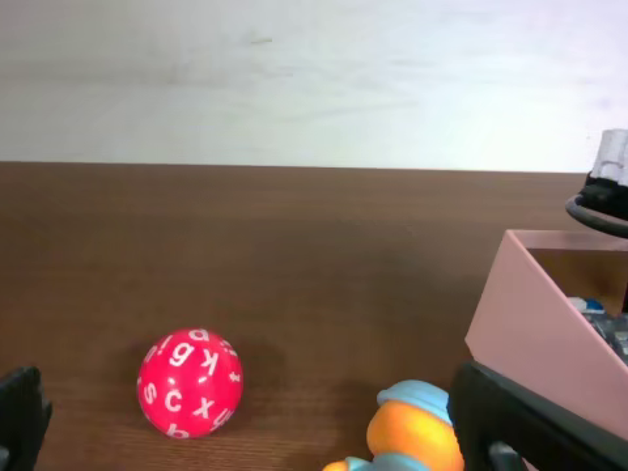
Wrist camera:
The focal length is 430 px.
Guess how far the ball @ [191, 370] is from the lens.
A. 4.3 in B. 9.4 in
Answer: B. 9.4 in
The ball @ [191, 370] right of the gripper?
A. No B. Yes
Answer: A. No
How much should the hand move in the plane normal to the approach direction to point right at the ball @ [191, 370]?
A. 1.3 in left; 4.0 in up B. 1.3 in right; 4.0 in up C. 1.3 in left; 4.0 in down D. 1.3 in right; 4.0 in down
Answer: C. 1.3 in left; 4.0 in down
